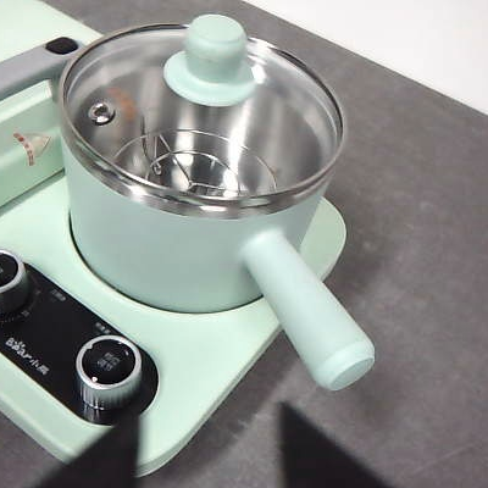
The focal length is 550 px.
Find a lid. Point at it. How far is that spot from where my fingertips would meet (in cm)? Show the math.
Where the fingertips would meet: pixel (213, 423), depth ≈ 12.3 cm
Lid: pixel (197, 118), depth ≈ 30.4 cm
Forward = object depth - fingertip depth = 30.4 - 12.3 = 18.1 cm
Right of the fingertips ≈ -0.7 cm
Down from the fingertips ≈ -12.5 cm
Distance = sqrt(forward^2 + right^2 + down^2) = sqrt(18.1^2 + (-0.7)^2 + (-12.5)^2) = 22.0 cm
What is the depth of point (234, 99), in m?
0.283
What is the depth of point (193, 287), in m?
0.309
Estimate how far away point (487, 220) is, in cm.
50.8
